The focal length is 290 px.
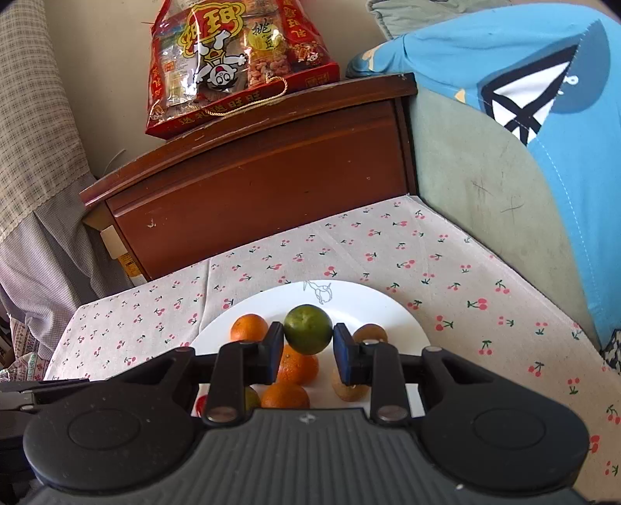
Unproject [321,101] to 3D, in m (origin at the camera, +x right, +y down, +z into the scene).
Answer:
(0.017, -0.186, 0.300)

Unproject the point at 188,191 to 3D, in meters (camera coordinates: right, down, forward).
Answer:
(-0.158, -0.093, 0.356)

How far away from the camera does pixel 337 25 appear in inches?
20.73

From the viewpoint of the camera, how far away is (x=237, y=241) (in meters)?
0.402

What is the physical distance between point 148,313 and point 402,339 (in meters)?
0.298

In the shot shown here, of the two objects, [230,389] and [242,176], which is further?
[242,176]

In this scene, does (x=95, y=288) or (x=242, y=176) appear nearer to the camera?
(x=242, y=176)

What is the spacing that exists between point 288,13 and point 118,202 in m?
0.436

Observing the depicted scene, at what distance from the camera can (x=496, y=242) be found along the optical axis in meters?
0.233

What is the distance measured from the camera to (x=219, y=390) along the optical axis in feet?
0.217

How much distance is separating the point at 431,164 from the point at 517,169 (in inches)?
6.47

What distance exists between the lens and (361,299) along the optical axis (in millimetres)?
233

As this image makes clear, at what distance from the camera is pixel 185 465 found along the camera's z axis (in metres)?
0.039

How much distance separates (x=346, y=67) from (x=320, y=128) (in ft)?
1.294

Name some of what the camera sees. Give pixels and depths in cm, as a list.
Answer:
- green citrus (308,328): 13.6 cm
- plate (388,306): 21.7 cm

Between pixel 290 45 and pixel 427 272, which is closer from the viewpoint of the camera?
pixel 427 272

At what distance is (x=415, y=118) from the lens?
325 millimetres

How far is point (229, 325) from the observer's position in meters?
0.254
